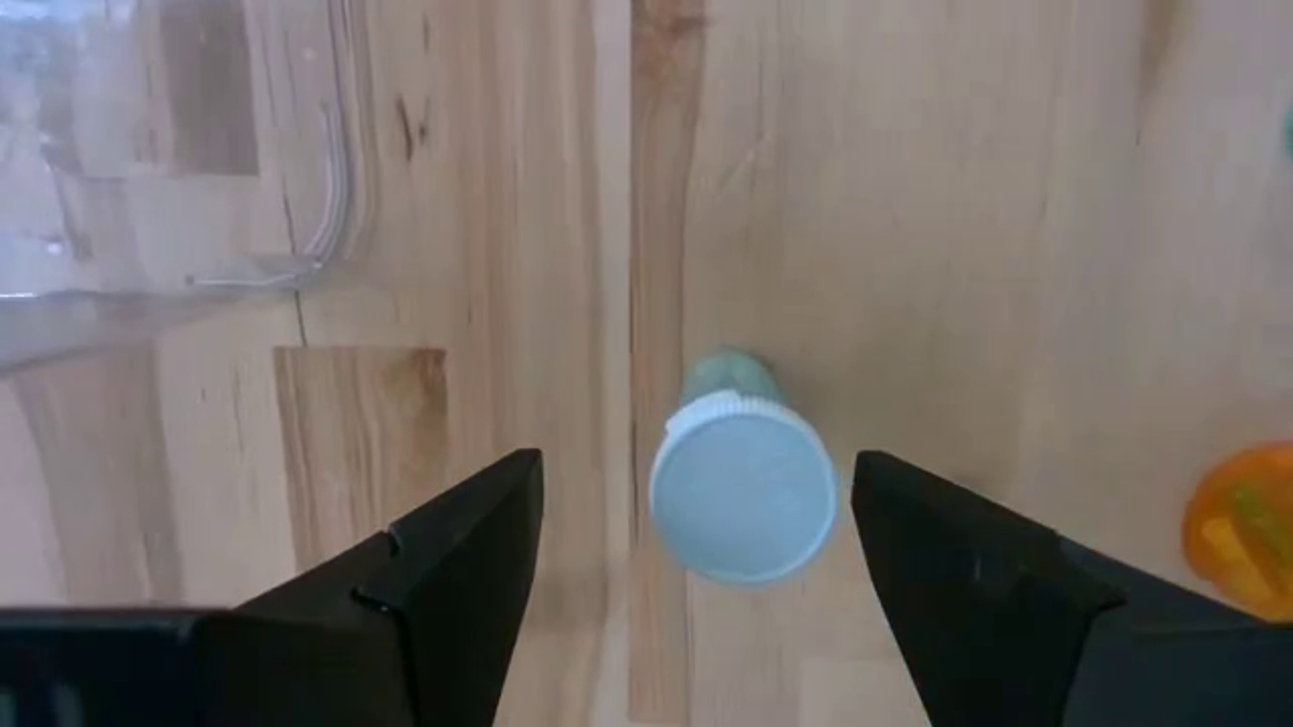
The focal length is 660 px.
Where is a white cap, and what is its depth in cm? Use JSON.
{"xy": [742, 485], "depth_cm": 10.1}
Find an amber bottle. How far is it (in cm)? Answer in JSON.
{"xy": [1243, 530], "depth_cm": 13.8}
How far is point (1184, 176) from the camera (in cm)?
13.5
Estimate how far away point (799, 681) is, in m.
0.165
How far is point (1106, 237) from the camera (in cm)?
13.9
